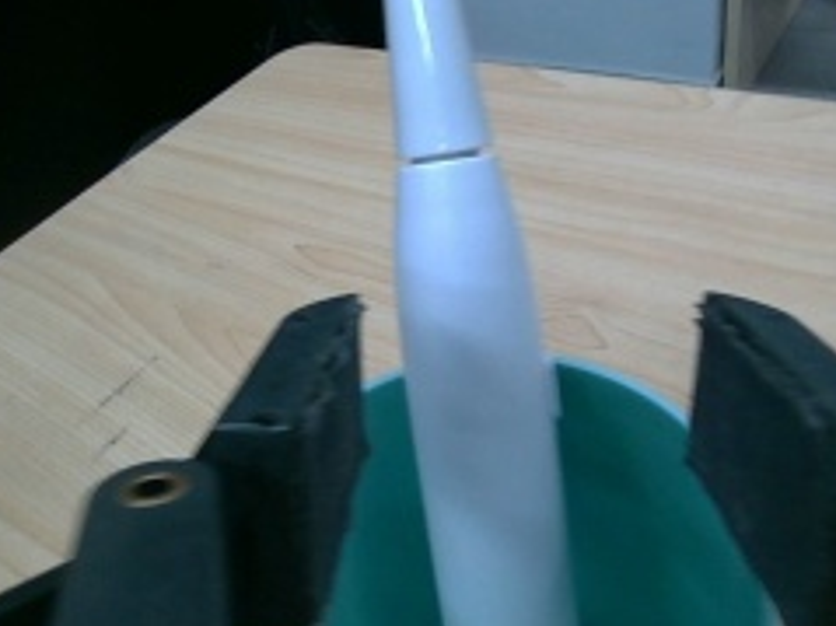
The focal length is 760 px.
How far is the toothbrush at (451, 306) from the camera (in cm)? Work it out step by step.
True span ≈ 2.3 cm
Edges: (400, 313), (532, 297)
Span in the image = √((532 − 400)² + (313 − 297)²) = 133 px
Depth = focal length × true span / span in the image = 760 × 2.3 / 133 = 13.1 cm
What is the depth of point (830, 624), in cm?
7.4
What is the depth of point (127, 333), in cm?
32.6
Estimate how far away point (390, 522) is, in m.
0.172
